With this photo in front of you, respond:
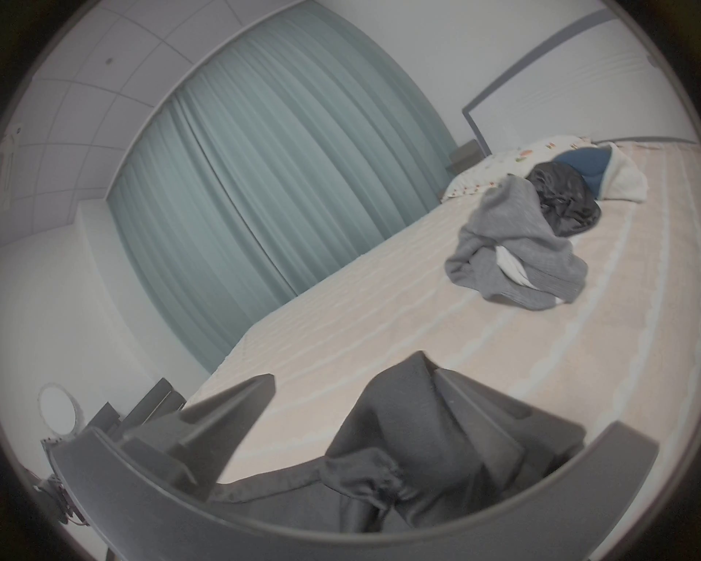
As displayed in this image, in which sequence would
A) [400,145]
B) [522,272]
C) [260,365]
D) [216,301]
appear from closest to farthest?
[522,272], [260,365], [400,145], [216,301]

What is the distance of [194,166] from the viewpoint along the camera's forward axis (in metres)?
1.158

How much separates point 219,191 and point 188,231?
1.577 ft

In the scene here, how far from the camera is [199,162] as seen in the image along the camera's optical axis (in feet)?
3.776

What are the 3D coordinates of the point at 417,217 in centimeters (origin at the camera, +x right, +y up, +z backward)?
(49.4, 45.9, -129.0)

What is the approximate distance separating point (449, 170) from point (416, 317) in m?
1.486

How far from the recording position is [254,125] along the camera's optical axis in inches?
42.79

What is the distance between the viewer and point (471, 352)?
0.175m

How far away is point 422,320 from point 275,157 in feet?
4.813

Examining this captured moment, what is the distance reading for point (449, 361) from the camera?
0.185 metres

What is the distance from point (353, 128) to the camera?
3.652 feet

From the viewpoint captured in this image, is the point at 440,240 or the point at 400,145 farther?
the point at 400,145

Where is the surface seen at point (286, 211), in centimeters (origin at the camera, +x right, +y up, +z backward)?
(-46.4, 50.6, -128.5)

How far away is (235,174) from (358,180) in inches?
37.47

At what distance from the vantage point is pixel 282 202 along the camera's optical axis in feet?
4.151

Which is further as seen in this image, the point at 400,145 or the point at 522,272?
the point at 400,145

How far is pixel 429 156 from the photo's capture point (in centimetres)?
122.2

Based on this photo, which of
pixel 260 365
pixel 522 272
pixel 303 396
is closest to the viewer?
pixel 522 272

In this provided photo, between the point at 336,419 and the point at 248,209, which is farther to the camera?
the point at 248,209

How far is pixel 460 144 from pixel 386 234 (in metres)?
0.914

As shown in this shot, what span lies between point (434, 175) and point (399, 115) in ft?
1.742

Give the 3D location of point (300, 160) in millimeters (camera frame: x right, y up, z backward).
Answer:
(-353, 853, -1181)

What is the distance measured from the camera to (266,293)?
1464 mm
